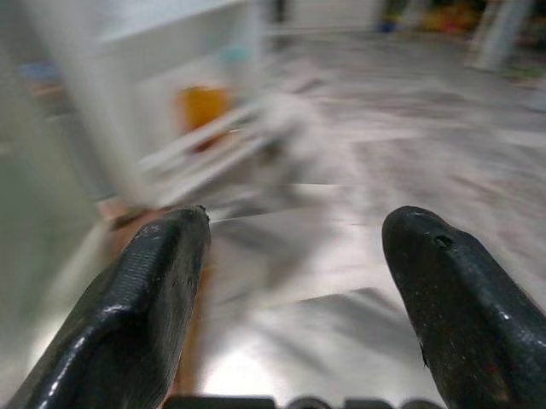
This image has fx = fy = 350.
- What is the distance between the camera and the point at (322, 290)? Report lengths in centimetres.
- Roughly 93.1 centimetres
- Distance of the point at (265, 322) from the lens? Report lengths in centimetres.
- Roughly 86.8 centimetres
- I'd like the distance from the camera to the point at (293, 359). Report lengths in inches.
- Roughly 32.0 inches
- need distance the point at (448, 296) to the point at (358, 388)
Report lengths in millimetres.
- Roughly 824 millimetres
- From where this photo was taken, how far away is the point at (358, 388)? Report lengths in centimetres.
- Roughly 77.5 centimetres
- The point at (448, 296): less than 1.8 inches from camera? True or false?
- False
